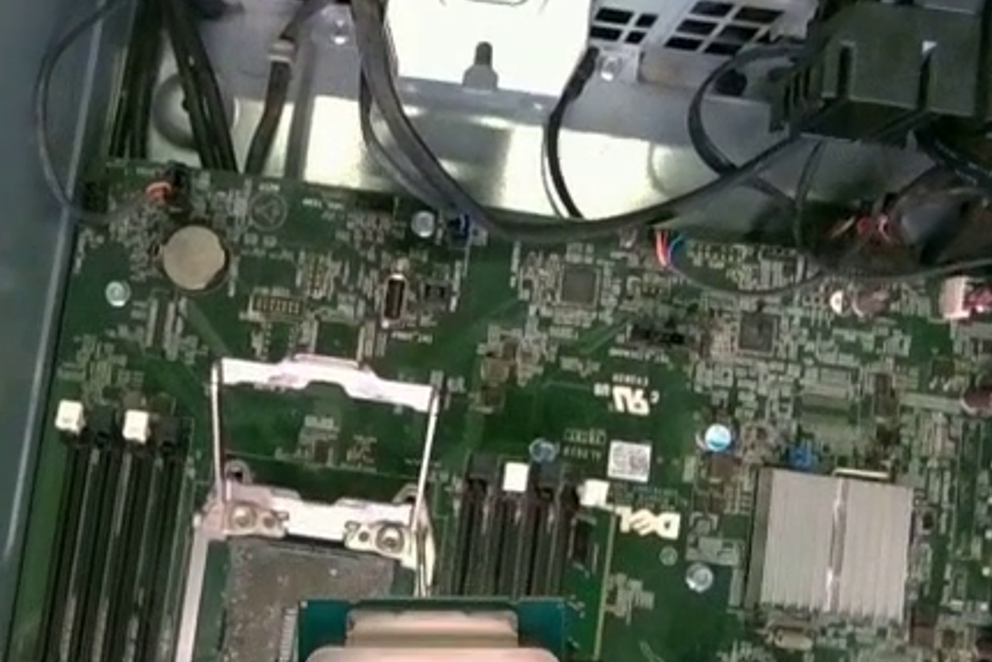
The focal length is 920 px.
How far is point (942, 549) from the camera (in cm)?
28.5
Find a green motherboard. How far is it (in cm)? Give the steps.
Location: (748, 484)
Edge pixels: (37, 470), (989, 590)
Size in pixels = sqrt((989 - 37)**2 + (590 - 470)**2) = 960 px
Real size ~ 30.1 cm
Distance from the camera = focal length * real size / size in pixels = 920 * 30.1 / 960 = 28.8 cm
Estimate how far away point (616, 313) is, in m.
0.293
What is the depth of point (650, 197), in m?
0.310
